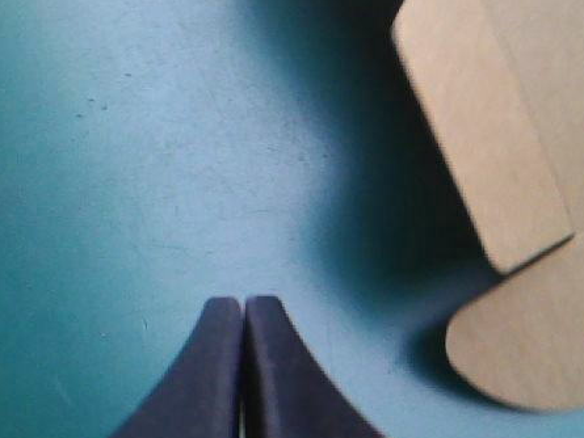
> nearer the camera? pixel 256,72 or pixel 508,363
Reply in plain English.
Pixel 508,363 is in front.
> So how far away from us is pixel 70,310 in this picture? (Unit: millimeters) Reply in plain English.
Around 347 mm.
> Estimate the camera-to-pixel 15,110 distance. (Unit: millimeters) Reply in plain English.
380 mm or so.
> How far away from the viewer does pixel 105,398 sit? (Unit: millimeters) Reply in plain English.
Estimated at 335 mm.
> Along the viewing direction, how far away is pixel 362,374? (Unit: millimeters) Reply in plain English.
It's about 356 mm away.
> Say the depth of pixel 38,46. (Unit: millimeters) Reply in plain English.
That's 396 mm.
